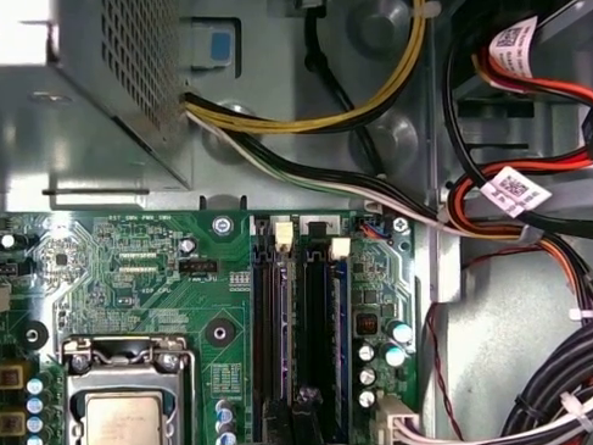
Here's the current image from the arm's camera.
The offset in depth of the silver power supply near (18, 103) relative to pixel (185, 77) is -4.6 in.
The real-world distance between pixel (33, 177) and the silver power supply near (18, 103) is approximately 3.7 in.
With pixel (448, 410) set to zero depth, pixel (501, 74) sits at -1.6 in.
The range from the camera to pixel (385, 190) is 7.7 in.
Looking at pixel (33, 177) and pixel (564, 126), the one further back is pixel (564, 126).
